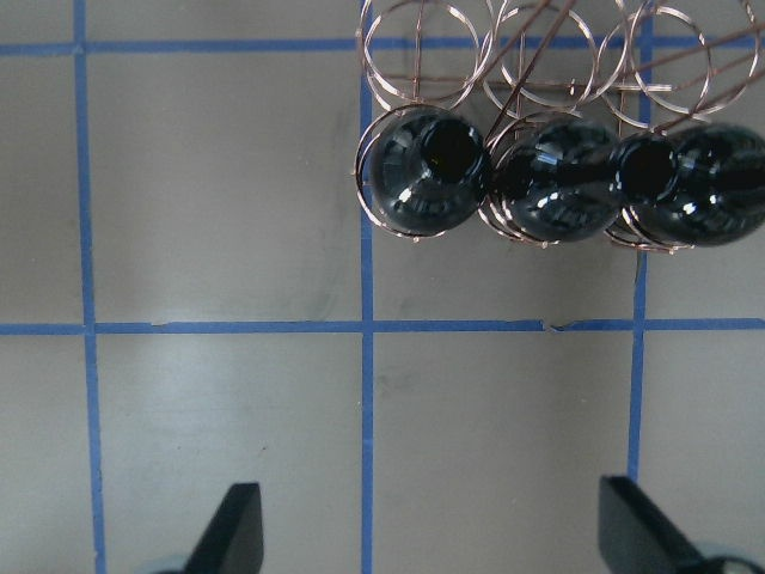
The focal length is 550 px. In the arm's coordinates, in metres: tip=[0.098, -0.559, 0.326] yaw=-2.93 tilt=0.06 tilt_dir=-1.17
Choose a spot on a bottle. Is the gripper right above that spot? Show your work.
Bottle: pixel (428, 160)
Going straight down, the gripper lands at: (404, 341)
Offset right in the picture ≈ 0.006 m
Offset up in the picture ≈ 0.107 m
Picture right, in the arm's axes = (cos(yaw), sin(yaw)) = (cos(-2.93), sin(-2.93)) = (-0.978, -0.210)
Picture up, in the arm's axes = (-sin(yaw), cos(yaw)) = (0.210, -0.978)
Move = offset right * picture right + offset up * picture up = 0.006 * (-0.978, -0.210) + 0.107 * (0.210, -0.978) = (0.017, -0.106) m
Target = tip + move = (0.098, -0.559) + (0.017, -0.106) = (0.115, -0.665) m
Distance to move = sqrt(0.017^2 + (-0.106)^2) = 0.107 m
Lined up (within 0.02 m)? 0.107 >= 0.02, so no
